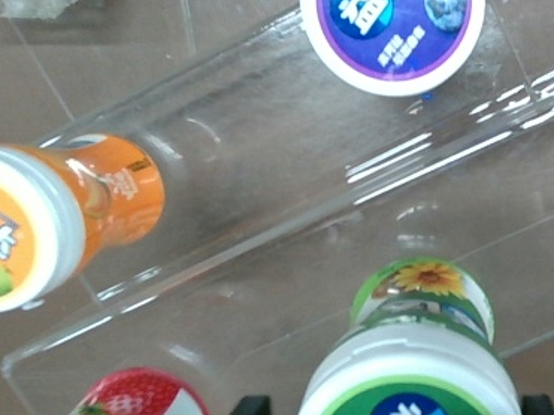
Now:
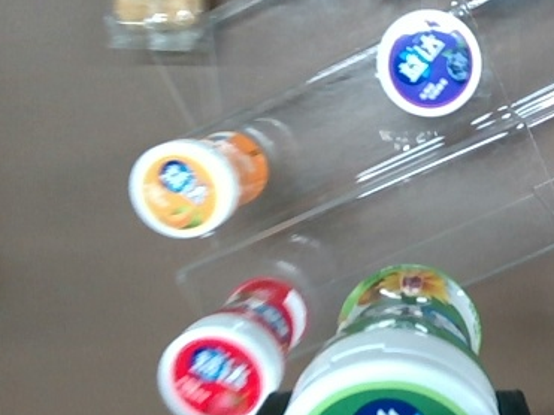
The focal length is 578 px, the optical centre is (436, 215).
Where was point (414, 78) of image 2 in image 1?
[366, 27]
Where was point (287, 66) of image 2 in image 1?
[211, 41]
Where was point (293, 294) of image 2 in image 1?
[182, 399]
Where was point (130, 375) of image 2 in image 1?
out of view
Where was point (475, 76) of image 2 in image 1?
[474, 26]
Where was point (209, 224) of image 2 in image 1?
[28, 290]
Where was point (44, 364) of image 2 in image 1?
out of view
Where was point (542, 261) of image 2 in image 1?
out of view
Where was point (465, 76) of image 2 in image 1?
[456, 22]
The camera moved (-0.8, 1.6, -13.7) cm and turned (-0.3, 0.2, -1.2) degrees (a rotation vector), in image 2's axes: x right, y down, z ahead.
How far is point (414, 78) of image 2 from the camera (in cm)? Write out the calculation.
Same point in image 1: (366, 27)
Lens distortion: small
With the camera's turn undone = (366, 27) rotated by (0.3, -0.2, 1.2) degrees = (368, 22)
Disparity in y = 22 − 78 = -56 px
Pixels from centre = 22 − 215 = -193 px
Depth = (focal length × move down − pixels from centre × move ahead) ÷ disparity = (578 × 1.6 − (-193) × (-13.7)) ÷ (-56) = (924.8 − 2644.1) ÷ (-56) = -1719.3 ÷ (-56) = 30.7 cm
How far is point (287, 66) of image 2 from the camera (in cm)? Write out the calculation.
Same point in image 1: (211, 41)
Lens distortion: small
With the camera's turn undone = (211, 41) rotated by (0.3, -0.2, 1.2) degrees = (212, 33)
Disparity in x = 212 − 287 = -75 px
Pixels from centre = 212 − 436 = -224 px
Depth = (focal length × move right − pixels from centre × move ahead) ÷ disparity = (578 × (-0.8) − (-224) × (-13.7)) ÷ (-75) = (-462.4 − 3068.8) ÷ (-75) = -3531.2 ÷ (-75) = 47.1 cm
